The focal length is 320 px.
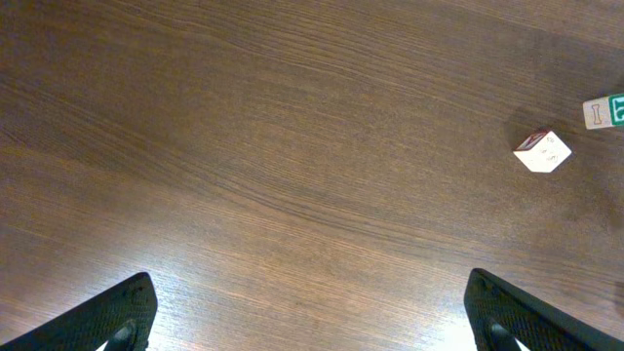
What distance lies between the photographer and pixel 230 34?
1.161 feet

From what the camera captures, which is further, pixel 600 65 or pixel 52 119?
pixel 52 119

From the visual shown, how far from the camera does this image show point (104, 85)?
36.2cm

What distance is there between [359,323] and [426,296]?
0.081 metres

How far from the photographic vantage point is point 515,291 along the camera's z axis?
7.7 centimetres

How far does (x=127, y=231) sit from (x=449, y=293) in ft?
1.234

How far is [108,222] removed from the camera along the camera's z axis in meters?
0.367

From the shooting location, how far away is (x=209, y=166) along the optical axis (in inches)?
14.15

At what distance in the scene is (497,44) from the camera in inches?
13.44

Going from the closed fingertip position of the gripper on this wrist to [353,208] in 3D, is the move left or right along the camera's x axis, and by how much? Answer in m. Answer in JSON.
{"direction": "right", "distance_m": 0.046}

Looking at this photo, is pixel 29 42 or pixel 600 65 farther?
pixel 29 42

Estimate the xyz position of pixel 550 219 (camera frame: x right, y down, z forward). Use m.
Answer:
(0.261, 0.048, 0.345)

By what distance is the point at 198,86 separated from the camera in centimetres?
35.7

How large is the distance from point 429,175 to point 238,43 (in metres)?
0.259

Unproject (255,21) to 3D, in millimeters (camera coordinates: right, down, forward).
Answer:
(-64, -172, 352)

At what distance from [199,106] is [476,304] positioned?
340mm

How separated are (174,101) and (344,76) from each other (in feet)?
0.640

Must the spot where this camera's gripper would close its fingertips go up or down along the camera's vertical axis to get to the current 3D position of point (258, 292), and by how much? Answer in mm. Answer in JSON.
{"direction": "down", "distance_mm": 99}

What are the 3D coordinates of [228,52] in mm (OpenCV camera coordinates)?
(-95, -139, 354)

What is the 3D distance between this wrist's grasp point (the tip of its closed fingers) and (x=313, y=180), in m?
0.261

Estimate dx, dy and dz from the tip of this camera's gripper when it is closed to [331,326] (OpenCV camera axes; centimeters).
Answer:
(2.3, 13.7, 26.5)

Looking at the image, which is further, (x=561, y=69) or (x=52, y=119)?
(x=52, y=119)

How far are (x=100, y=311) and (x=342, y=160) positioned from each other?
0.297 metres

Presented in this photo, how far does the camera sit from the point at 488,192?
347 mm

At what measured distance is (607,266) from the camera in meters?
0.344
